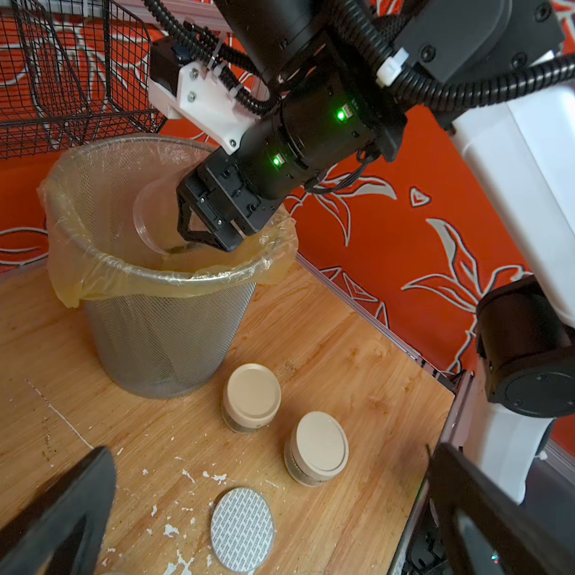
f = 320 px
How far away from the fingertips is the cream lid @ [252, 388]? [centimeters]

38.3 cm

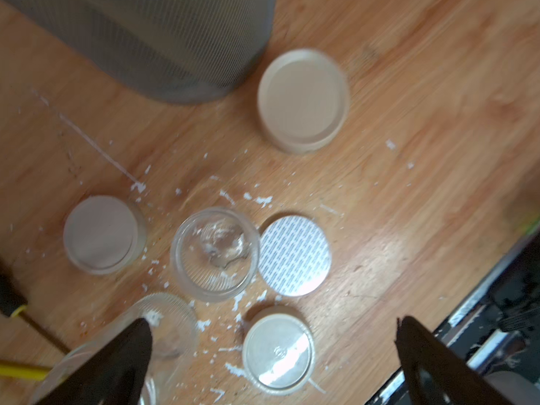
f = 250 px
How far away from the fingertips is the lid @ [302, 91]? [centimeters]

18.0 cm

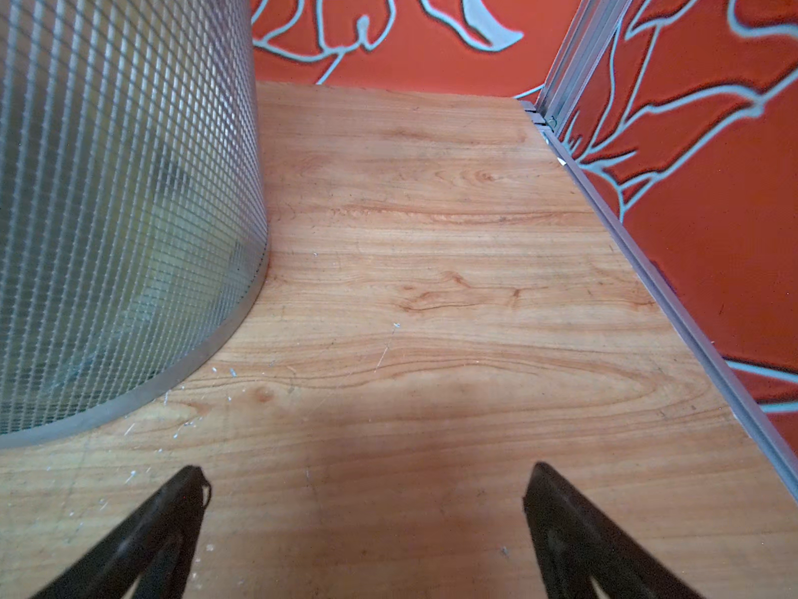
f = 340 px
How far away from the fingertips is the lined grey bin @ [80, 226]? [centimeters]

10.9 cm

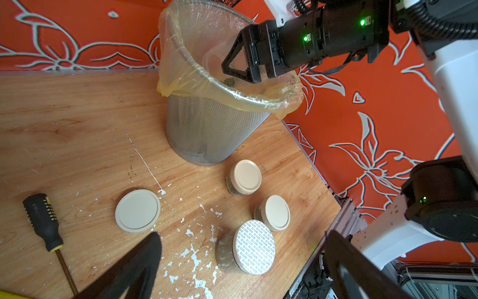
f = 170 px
How far away from the fingertips is the screwdriver @ [42, 218]? [centimeters]

37.4 cm

